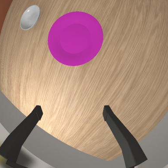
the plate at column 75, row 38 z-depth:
0.28 m
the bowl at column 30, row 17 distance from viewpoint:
0.29 m
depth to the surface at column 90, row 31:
0.26 m
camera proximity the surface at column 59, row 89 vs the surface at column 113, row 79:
the surface at column 113, row 79
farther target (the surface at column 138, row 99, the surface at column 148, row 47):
the surface at column 138, row 99
